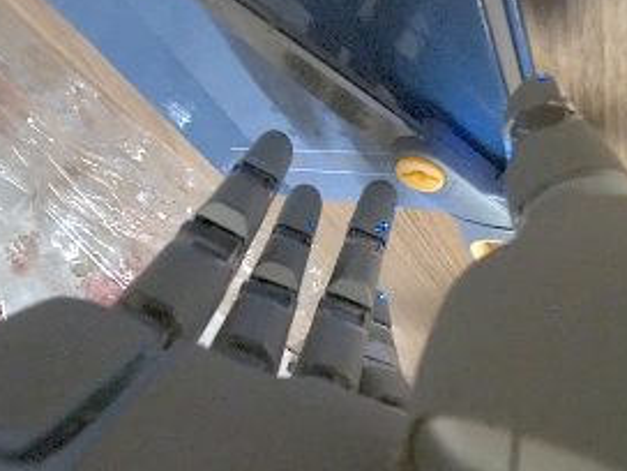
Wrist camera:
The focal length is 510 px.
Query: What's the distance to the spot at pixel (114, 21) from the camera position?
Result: The spot at pixel (114, 21) sits about 0.195m away.
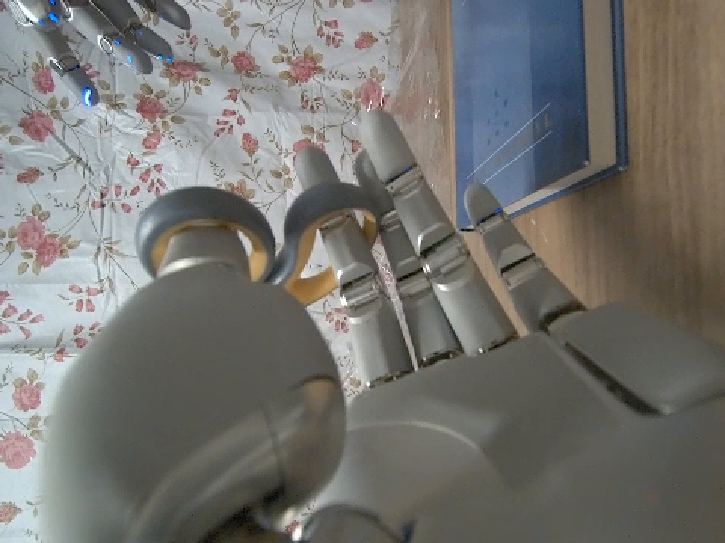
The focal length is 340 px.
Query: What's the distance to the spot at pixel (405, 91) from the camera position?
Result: The spot at pixel (405, 91) sits about 0.658m away.
